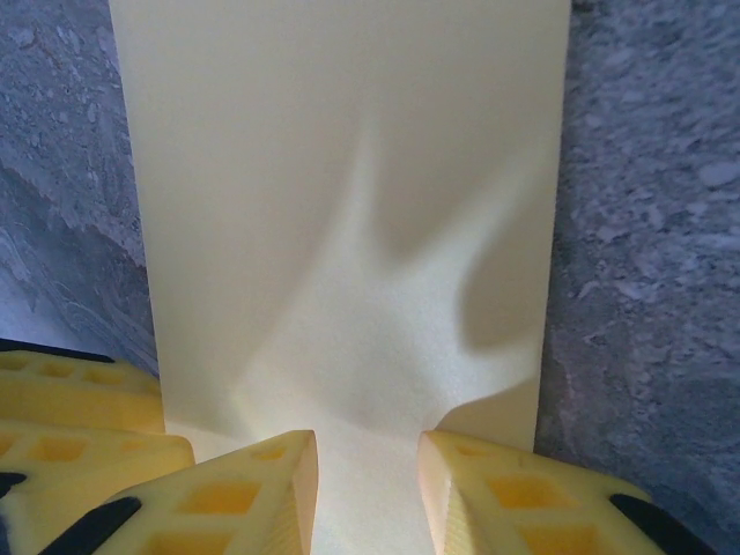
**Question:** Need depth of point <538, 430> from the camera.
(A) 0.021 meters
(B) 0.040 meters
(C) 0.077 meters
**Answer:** C

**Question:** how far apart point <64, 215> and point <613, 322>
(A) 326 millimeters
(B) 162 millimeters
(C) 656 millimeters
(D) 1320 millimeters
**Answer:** B

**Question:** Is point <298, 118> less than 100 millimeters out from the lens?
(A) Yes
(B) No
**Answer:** A

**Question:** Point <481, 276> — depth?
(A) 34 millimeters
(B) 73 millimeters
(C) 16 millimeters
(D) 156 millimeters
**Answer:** B

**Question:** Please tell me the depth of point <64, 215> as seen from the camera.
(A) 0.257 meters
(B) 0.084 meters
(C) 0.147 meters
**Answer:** C

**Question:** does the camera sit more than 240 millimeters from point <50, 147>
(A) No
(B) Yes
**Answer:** A

